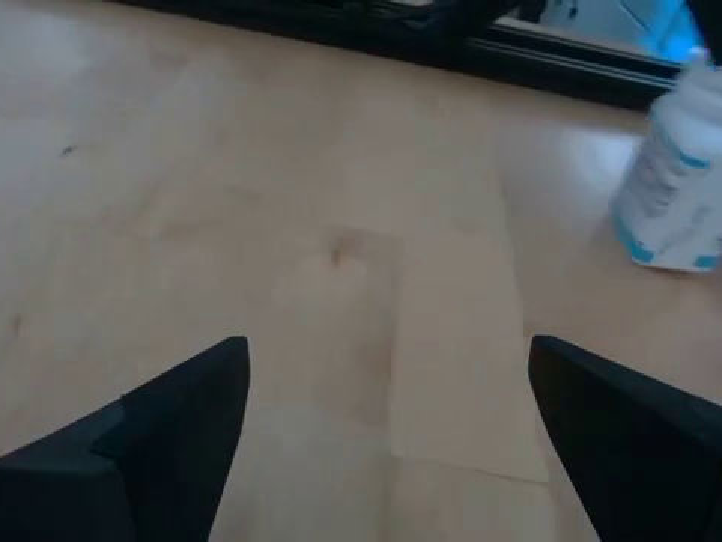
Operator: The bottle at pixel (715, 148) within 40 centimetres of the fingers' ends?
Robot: yes
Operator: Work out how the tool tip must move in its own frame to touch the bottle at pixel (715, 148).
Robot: right: 12.9 centimetres, up: 3.8 centimetres, forward: 9.2 centimetres
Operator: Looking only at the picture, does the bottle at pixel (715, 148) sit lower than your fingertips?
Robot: no
